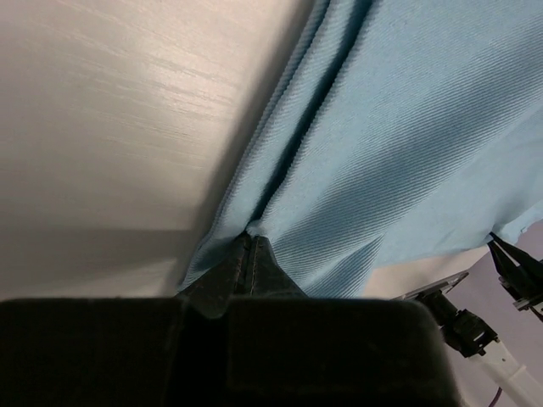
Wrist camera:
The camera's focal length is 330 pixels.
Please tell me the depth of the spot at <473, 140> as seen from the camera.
~173 mm.
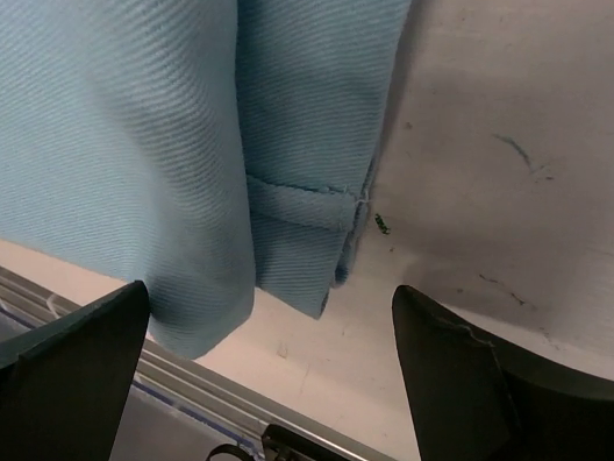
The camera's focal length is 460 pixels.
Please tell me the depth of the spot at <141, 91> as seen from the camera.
~99 mm.
